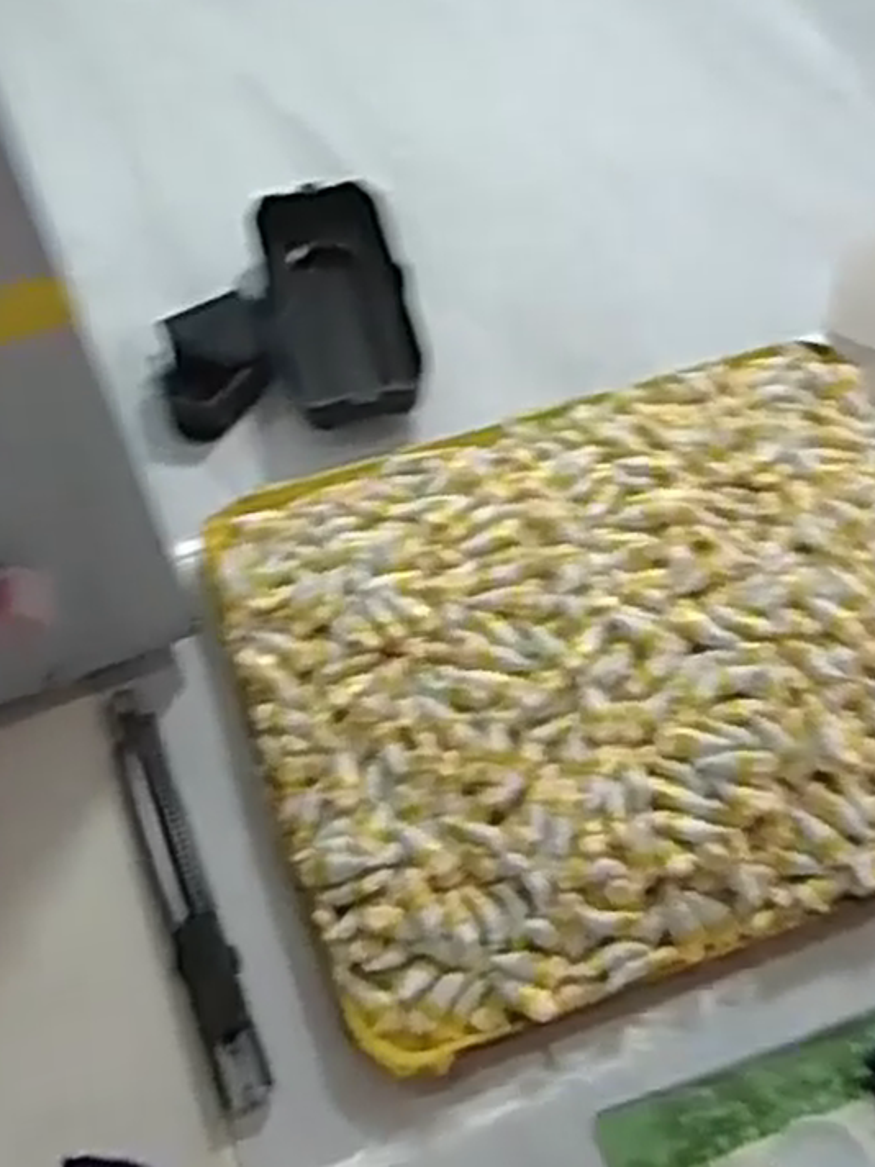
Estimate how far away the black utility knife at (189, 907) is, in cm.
38.3
